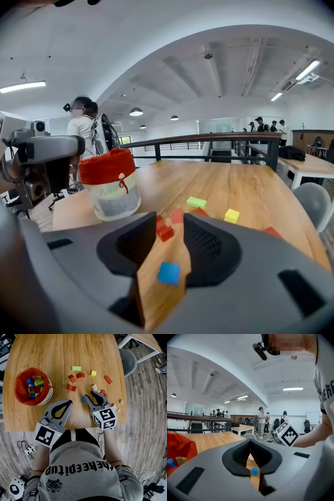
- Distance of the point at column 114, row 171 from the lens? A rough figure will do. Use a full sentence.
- Seen from the camera, the point at column 114, row 171 lies at a depth of 0.24 m.
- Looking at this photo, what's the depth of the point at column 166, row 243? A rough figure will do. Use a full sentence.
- The image puts the point at column 166, row 243 at a depth of 0.19 m.
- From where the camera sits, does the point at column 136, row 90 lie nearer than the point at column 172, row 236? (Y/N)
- N
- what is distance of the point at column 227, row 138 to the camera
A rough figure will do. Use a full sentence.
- From the lens, the point at column 227, row 138 is about 0.78 m away.
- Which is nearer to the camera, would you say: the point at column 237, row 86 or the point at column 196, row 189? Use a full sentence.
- Depth-wise, of the point at column 237, row 86 and the point at column 196, row 189, the nearer is the point at column 196, row 189.
